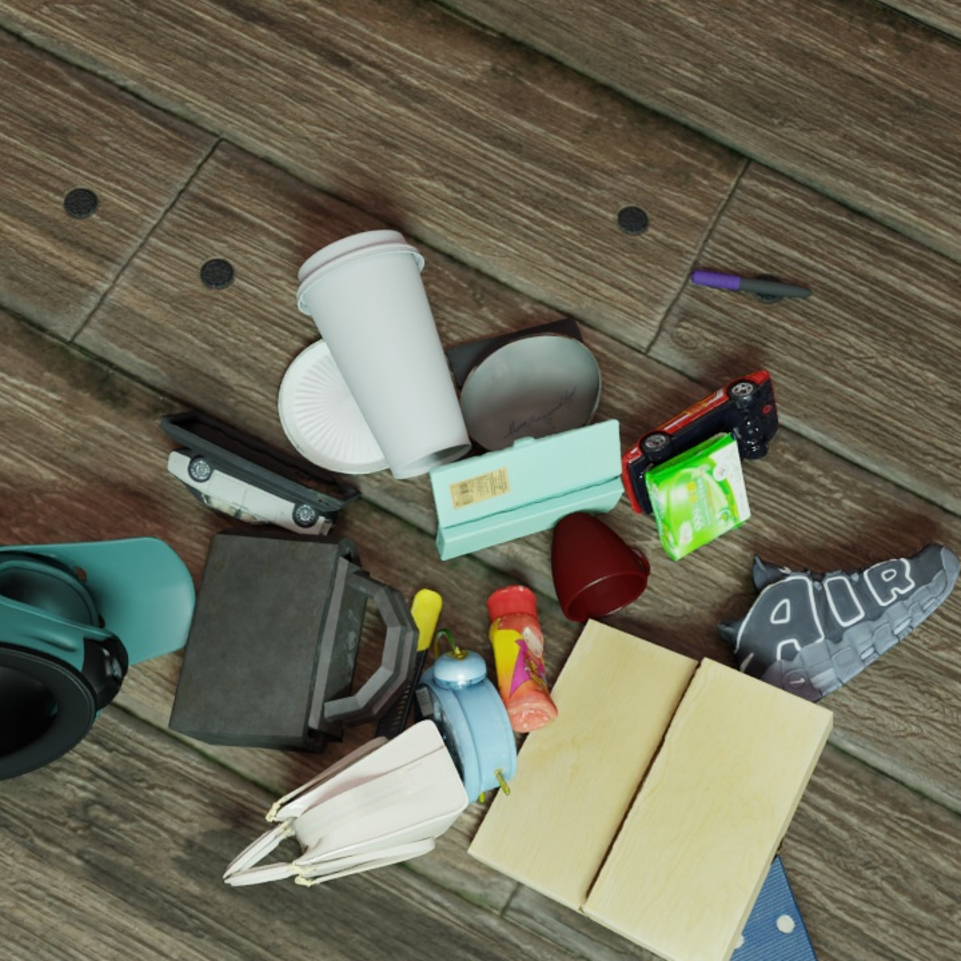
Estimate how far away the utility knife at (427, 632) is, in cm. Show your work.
Edges: (431, 589), (389, 739)
Actual size parallel to the image plane: about 14.7 cm
Size in pixels = sqrt((431 - 389)^2 + (739 - 589)^2) = 156 px
Focal length: about 1220 px
Depth = focal length * actual size / size in pixels = 1220 * 14.7 / 156 = 115.0 cm
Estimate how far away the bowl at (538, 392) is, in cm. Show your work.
Edges: (460, 406), (599, 368)
Actual size parallel to the image plane: about 14.4 cm
Size in pixels = sqrt((599 - 460)^2 + (406 - 368)^2) = 144 px
Depth = focal length * actual size / size in pixels = 1220 * 14.4 / 144 = 122.0 cm
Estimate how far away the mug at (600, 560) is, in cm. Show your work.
Edges: (583, 512), (583, 622)
Actual size parallel to the image plane: about 10.7 cm
Size in pixels = 622 - 512 = 110 px
Depth = focal length * actual size / size in pixels = 1220 * 10.7 / 110 = 118.7 cm
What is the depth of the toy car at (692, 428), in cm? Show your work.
Edges: (622, 482), (776, 403)
Actual size parallel to the image plane: about 17.5 cm
Size in pixels = sqrt((776 - 622)^2 + (482 - 403)^2) = 173 px
Depth = focal length * actual size / size in pixels = 1220 * 17.5 / 173 = 123.4 cm
